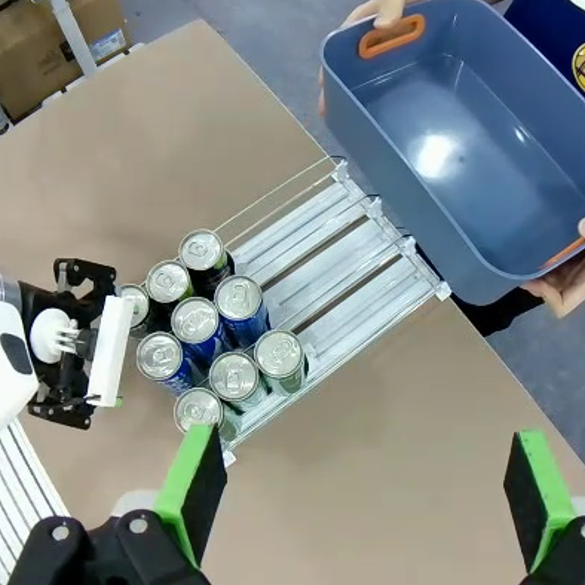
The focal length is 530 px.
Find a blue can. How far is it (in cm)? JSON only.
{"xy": [241, 306], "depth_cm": 56.2}
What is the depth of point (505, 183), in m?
0.549
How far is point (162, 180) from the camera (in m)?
0.763
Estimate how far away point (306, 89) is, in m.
1.888
